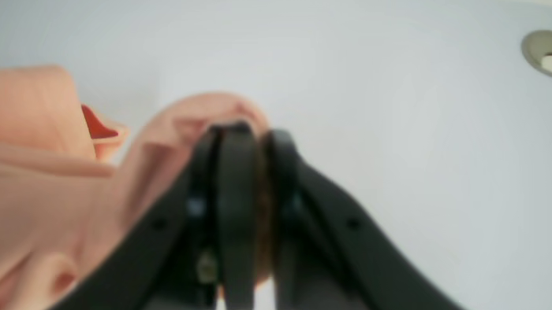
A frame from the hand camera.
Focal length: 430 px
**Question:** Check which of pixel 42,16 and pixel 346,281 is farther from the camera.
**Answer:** pixel 42,16

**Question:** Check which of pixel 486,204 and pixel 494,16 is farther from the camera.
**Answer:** pixel 494,16

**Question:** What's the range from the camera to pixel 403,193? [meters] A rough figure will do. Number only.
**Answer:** 0.36

